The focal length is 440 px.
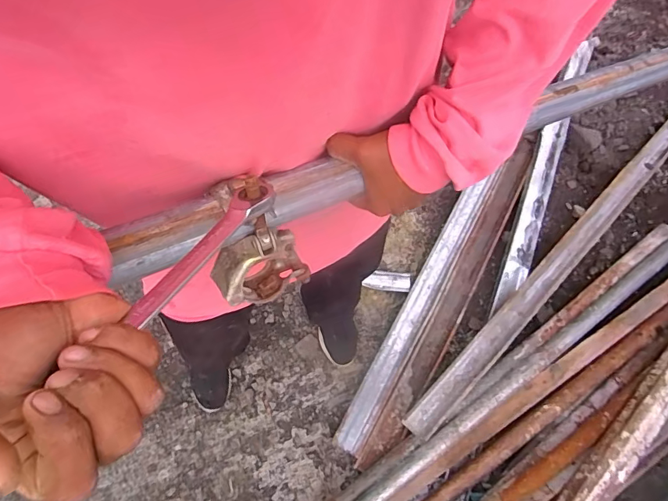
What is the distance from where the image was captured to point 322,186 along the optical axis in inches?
15.97

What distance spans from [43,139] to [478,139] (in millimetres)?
325

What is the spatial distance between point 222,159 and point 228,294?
0.122 metres

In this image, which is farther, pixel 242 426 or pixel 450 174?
pixel 242 426

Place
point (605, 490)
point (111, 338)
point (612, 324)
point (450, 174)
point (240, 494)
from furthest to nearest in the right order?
point (612, 324), point (240, 494), point (605, 490), point (450, 174), point (111, 338)

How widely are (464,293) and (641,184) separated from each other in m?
0.779

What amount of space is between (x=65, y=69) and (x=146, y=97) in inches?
1.77

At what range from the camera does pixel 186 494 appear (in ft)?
3.877

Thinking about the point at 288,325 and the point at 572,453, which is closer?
the point at 572,453

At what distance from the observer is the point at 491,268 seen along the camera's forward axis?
1430 mm

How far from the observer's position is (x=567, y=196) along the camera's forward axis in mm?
1522

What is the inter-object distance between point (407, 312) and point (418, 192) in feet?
3.236

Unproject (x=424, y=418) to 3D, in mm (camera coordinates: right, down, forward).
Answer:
(245, 452, 1192)

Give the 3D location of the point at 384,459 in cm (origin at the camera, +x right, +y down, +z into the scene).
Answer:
(13.5, 55.6, 117.6)

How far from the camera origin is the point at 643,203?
153.7cm

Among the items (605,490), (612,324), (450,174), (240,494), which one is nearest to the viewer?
(450,174)

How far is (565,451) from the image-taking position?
1.123 metres

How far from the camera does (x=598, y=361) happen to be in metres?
1.261

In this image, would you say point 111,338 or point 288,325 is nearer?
point 111,338

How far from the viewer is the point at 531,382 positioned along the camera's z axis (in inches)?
47.95

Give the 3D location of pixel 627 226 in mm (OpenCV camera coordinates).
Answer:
(981, -79, 1476)

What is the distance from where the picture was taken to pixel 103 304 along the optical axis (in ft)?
0.831

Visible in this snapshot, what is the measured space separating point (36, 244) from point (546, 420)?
1.303m
